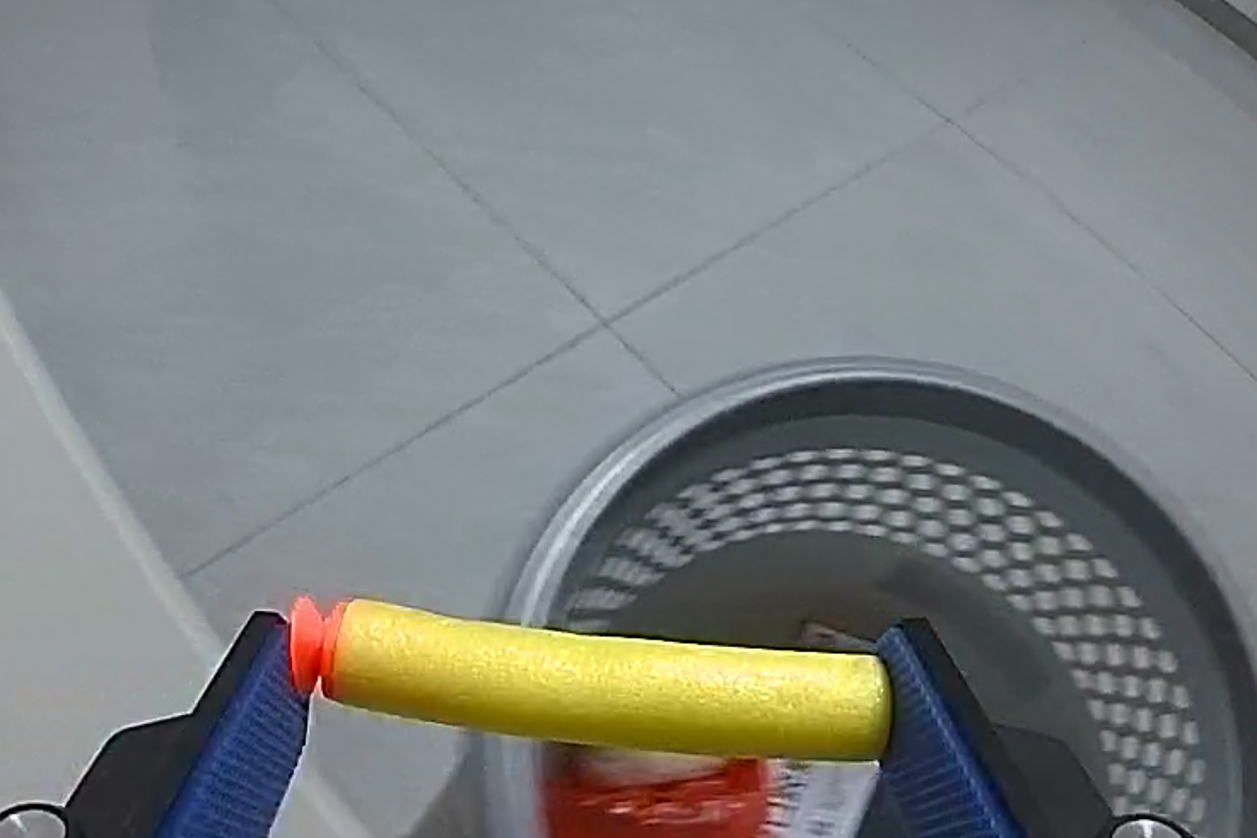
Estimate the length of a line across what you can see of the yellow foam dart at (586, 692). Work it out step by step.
Real span ≈ 1.2 cm
Endpoints: (581, 742), (593, 635)
Span in the image = √((593 − 581)² + (742 − 635)²) = 108 px
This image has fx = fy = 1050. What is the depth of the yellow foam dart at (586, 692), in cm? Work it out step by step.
Depth = focal length × real span ÷ span in the image = 1050 × 1.2 ÷ 108 = 11.7 cm
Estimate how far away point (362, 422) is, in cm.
115.1
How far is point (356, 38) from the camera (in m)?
1.577
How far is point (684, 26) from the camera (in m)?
1.678
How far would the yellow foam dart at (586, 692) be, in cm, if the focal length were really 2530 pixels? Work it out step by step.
Depth = focal length × real span ÷ span in the image = 2530 × 1.2 ÷ 108 = 28.1 cm
